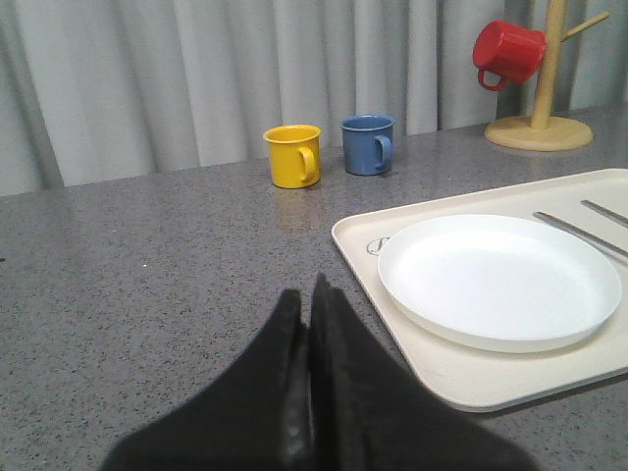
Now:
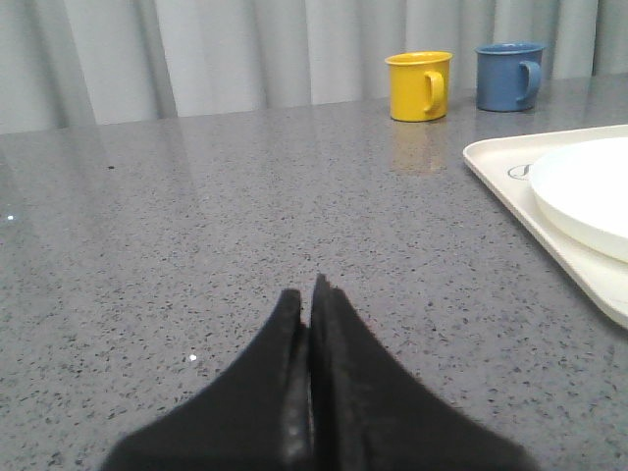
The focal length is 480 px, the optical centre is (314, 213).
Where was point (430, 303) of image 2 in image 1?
hidden
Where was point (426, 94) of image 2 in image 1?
[301, 167]
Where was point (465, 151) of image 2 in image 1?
[333, 230]
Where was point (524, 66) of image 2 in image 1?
[378, 140]
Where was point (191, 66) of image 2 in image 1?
[76, 137]
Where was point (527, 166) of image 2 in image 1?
[381, 240]
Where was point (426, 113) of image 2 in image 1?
[303, 182]
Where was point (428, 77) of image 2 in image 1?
[301, 153]
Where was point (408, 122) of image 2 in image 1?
[288, 189]
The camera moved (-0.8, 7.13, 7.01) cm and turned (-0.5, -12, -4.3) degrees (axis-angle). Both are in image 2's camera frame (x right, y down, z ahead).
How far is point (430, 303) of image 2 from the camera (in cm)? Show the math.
Match in image 1: hidden, so can't triangulate
Depth by eye ≈ 24.6 cm
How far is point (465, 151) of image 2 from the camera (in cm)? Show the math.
Match in image 1: (333, 230)
Lens distortion: small
Without the rotation = (333, 230) rotated by (0.5, 12, 4.3) degrees = (435, 232)
Parallax in y = 232 − 151 = 81 px
Pixels from centre = 232 − 213 = 19 px
Depth = (focal length × move down − pixels from centre × move ahead) / parallax = (480 × 7.13 − 19 × 7.01) / 81 = (3422.4 − 133.19) / 81 = 3289.21 / 81 = 40.6 cm
